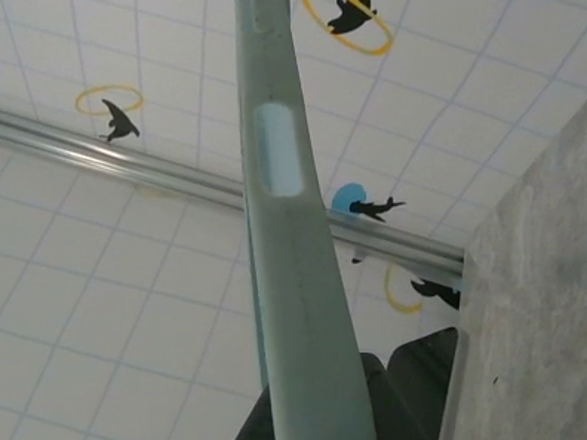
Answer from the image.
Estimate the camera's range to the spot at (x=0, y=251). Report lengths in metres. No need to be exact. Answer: Roughly 0.72 m
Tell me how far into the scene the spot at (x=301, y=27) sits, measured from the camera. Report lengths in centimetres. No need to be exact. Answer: Roughly 55 cm
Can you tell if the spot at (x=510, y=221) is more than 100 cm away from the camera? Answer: Nope
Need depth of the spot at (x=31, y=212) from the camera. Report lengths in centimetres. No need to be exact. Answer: Roughly 75 cm
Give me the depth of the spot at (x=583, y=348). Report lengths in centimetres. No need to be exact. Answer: Roughly 42 cm
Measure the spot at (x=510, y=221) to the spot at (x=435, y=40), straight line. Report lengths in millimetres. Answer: Roughly 218 mm
